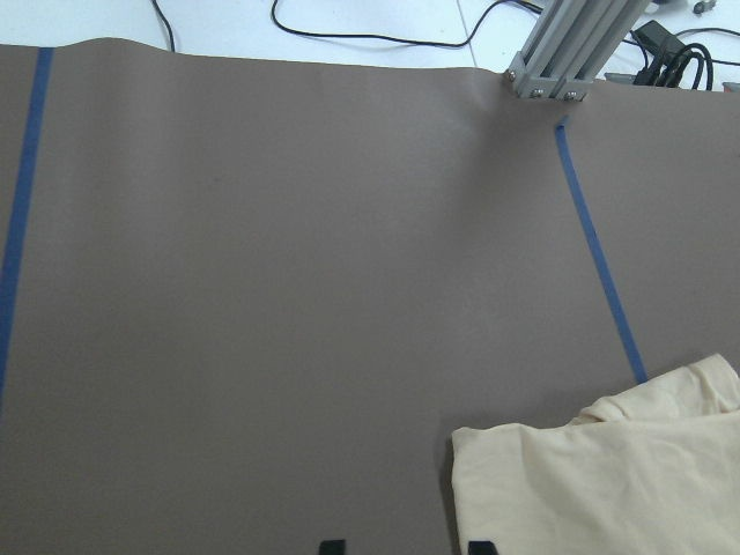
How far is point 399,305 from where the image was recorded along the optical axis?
14.22 inches

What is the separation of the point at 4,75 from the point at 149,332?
0.225 m

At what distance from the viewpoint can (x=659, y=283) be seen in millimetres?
412

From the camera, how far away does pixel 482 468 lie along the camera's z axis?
31.8 cm

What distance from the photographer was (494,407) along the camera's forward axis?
1.125 ft

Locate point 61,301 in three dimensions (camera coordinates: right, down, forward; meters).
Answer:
(-0.183, 0.012, 0.319)

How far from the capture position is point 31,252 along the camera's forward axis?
1.076ft

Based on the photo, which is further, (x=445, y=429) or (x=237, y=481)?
(x=445, y=429)

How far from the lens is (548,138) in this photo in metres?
0.457

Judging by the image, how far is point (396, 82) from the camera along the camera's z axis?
0.450 metres

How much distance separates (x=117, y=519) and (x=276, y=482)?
0.270 ft

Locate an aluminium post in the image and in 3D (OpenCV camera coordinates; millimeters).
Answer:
(561,52), at (153, -183, 432)

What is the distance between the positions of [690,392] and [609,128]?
0.776ft

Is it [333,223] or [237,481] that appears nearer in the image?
[237,481]

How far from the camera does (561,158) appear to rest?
0.449 meters

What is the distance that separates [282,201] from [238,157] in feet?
0.155

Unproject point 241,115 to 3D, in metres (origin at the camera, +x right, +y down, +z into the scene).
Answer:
(-0.097, -0.124, 0.404)

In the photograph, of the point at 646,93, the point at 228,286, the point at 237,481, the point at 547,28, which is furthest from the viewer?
the point at 646,93
